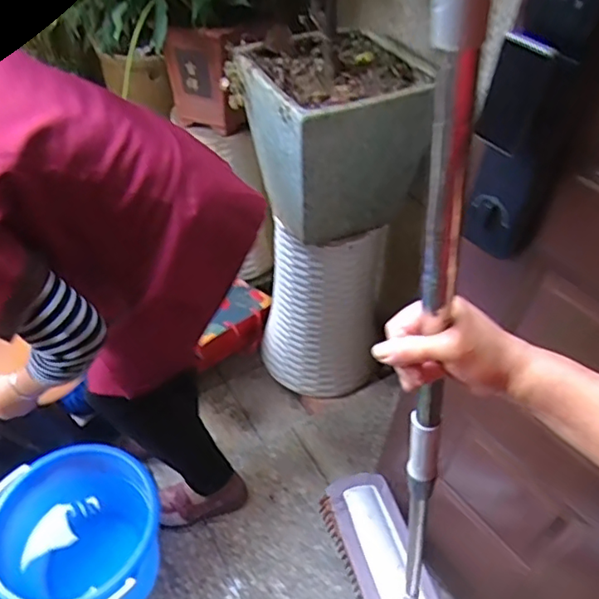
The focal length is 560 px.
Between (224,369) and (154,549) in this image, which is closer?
(154,549)

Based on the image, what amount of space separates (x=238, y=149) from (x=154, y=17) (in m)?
0.410

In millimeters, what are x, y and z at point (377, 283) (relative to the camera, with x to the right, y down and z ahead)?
(197, -41, 1420)

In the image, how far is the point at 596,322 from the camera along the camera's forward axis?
0.578 m

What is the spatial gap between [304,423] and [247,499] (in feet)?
0.878

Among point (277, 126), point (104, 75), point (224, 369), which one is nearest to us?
point (277, 126)

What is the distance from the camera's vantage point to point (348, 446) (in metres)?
1.489

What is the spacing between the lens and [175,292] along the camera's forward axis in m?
0.888

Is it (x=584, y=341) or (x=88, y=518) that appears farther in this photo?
(x=88, y=518)

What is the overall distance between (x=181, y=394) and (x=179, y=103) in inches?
31.45

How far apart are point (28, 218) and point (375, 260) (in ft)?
2.771

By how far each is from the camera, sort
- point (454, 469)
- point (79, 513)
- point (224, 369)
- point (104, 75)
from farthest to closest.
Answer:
point (104, 75) → point (224, 369) → point (79, 513) → point (454, 469)

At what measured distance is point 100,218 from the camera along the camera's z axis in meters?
0.768

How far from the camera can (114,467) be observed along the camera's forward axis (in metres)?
1.148

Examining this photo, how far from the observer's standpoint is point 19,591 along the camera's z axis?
98.4cm

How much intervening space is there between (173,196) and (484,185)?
0.433m

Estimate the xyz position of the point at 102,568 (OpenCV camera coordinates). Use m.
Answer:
(-0.446, 0.609, 1.264)

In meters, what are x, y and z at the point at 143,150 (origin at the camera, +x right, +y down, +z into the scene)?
(-0.222, -0.212, 0.795)

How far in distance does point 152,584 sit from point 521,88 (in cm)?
119.3

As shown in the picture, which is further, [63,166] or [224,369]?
[224,369]

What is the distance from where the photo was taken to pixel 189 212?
2.675ft

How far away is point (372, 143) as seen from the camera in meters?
1.041

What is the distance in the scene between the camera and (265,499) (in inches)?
53.93
